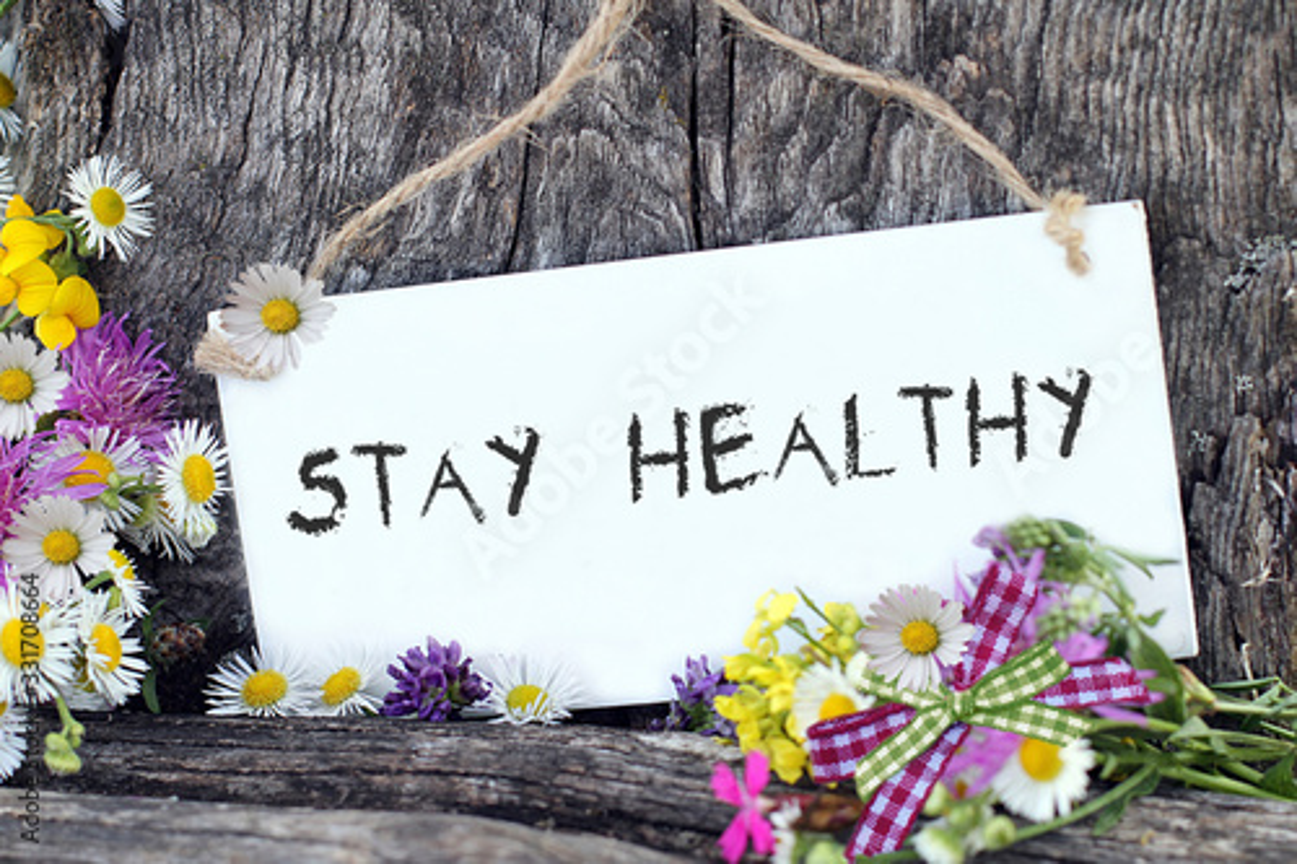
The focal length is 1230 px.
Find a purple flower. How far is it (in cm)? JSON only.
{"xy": [120, 382], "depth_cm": 26.7}
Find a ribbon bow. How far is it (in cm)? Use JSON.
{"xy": [948, 717], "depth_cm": 24.1}
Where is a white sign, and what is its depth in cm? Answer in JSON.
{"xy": [704, 444], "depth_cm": 27.0}
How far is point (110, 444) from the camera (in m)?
0.265
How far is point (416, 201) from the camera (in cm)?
27.4
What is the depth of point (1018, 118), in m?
0.266
